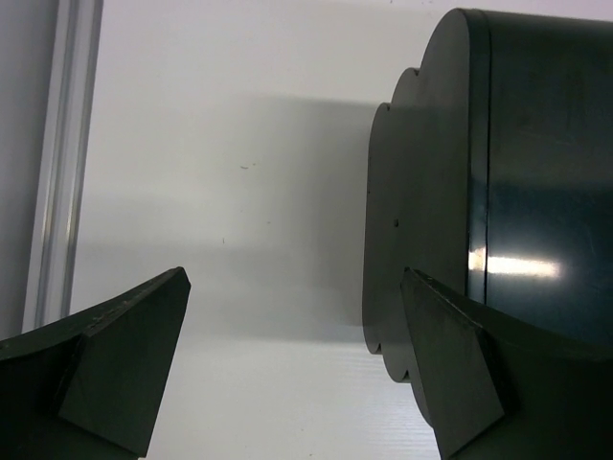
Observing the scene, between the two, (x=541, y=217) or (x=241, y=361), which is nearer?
(x=541, y=217)

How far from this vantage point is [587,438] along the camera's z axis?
0.181ft

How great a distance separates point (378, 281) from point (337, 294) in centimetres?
6.0

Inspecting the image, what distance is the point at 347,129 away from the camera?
333 mm

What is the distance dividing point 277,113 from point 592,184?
9.56 inches

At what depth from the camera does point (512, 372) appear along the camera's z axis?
0.226ft

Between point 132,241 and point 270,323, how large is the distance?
0.136 meters

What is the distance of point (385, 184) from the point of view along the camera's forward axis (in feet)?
0.882

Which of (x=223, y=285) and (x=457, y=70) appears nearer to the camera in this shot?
(x=457, y=70)

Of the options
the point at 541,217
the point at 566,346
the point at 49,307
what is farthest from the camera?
the point at 49,307

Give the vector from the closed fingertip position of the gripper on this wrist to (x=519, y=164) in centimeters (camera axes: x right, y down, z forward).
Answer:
(9.2, -4.5, 0.2)

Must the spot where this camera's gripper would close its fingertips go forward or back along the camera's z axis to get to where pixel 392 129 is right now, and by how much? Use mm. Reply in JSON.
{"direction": "forward", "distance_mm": 109}

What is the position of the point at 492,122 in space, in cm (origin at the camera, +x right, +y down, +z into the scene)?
(7.4, -4.4, 15.1)

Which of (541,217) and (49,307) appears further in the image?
(49,307)

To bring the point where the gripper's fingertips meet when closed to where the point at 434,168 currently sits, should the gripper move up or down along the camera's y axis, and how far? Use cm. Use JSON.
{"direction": "up", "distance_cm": 4.9}

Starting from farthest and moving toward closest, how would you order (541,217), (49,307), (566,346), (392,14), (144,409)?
(392,14) > (49,307) > (541,217) > (144,409) > (566,346)

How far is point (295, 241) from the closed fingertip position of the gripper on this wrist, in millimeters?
177

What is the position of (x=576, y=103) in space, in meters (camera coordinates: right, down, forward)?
(0.111, -0.053, 0.155)

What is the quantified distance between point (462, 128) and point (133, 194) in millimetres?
268

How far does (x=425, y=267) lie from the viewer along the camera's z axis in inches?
7.29

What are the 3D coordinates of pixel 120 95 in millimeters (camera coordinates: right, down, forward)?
(-163, -116, 320)

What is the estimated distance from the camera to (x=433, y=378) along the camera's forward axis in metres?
0.114

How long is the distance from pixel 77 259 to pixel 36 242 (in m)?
0.040

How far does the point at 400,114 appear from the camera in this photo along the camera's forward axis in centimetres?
23.9

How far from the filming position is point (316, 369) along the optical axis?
1.056 feet

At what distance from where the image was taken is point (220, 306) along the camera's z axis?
1.045 ft

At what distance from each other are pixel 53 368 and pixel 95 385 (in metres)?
0.016
